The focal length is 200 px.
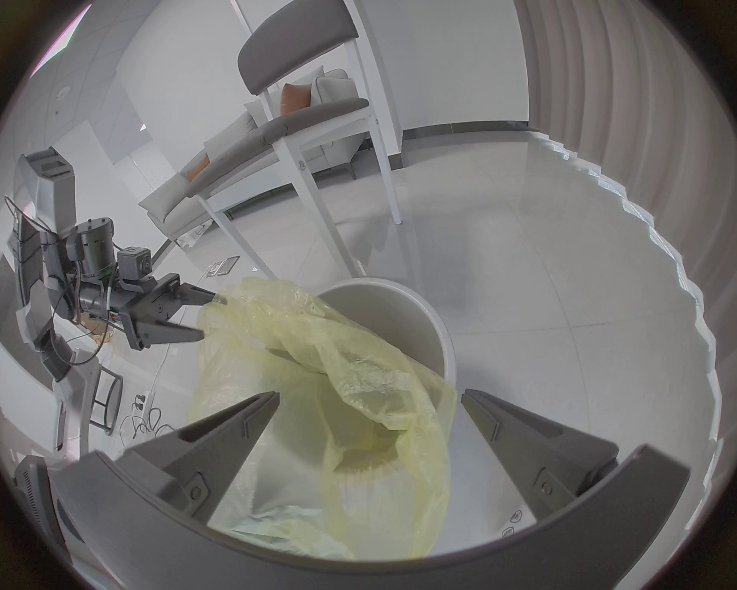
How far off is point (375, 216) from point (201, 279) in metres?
1.116

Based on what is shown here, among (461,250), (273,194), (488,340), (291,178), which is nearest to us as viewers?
(291,178)

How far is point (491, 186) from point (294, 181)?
0.842 metres

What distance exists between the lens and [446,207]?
0.702 m

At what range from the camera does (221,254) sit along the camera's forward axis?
1.129m

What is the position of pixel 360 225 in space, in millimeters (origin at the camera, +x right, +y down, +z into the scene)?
(-32, -281, 784)

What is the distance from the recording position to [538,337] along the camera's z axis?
0.344m

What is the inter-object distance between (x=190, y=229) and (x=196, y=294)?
219.4cm

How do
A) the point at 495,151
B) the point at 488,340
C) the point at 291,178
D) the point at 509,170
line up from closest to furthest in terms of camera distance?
the point at 291,178
the point at 488,340
the point at 509,170
the point at 495,151

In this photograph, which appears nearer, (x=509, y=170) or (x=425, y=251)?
(x=425, y=251)

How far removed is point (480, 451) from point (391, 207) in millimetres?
719

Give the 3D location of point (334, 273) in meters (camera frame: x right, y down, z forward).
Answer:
(-0.110, -0.072, 0.652)

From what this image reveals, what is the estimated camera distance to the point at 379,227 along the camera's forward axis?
0.735 meters

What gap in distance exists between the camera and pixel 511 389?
31.1 cm

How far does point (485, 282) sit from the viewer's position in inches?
18.28

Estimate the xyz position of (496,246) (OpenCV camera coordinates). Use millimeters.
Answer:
(383, -145, 522)

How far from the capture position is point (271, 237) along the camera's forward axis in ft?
3.299

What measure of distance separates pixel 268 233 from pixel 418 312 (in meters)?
1.113

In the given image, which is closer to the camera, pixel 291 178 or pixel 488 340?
pixel 291 178

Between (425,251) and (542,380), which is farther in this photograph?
(425,251)

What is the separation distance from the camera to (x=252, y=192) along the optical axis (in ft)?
1.042

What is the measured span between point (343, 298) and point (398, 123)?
1.615 metres

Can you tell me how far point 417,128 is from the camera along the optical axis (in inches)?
53.77
